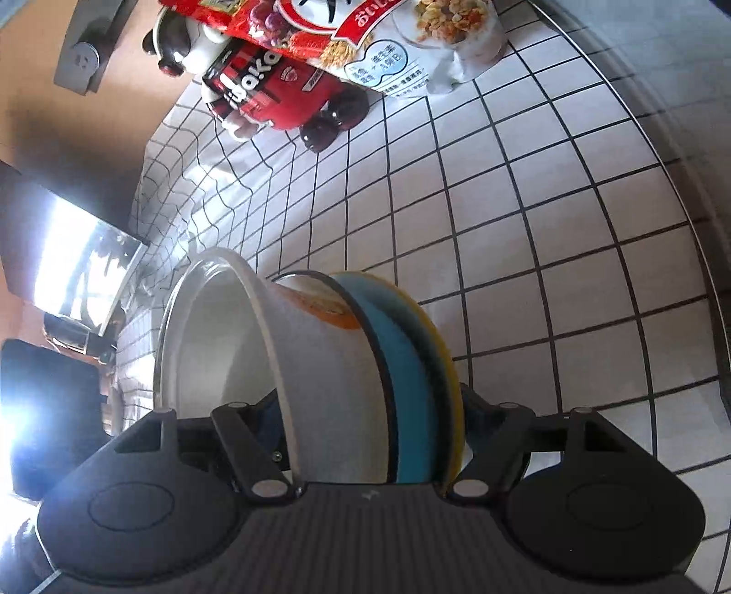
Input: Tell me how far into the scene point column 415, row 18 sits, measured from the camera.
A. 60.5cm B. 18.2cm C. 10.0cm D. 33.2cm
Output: B
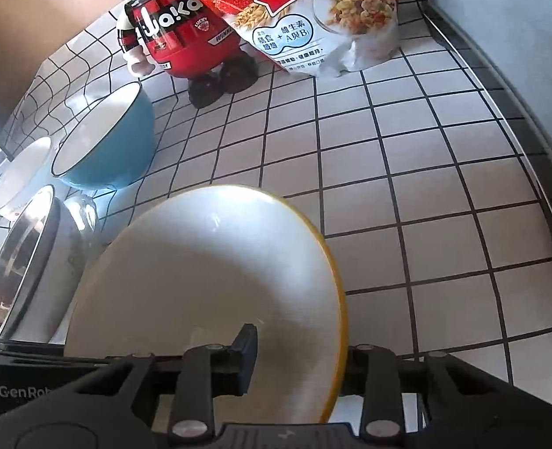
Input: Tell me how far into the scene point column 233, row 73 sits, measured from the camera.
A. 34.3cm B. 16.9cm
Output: A
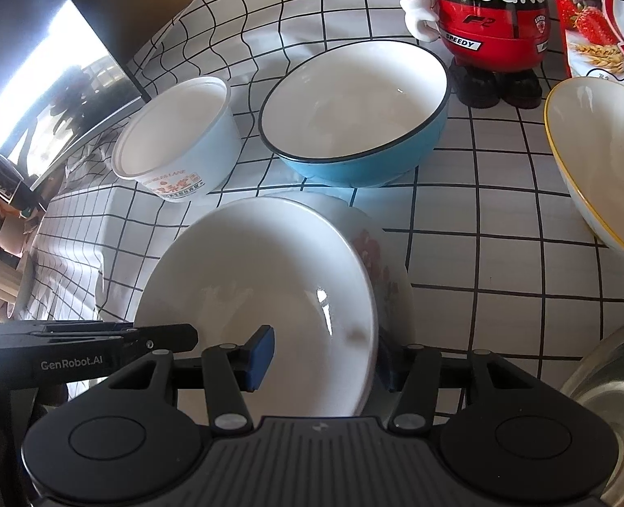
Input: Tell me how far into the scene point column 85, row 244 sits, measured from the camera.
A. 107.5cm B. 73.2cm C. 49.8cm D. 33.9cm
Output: D
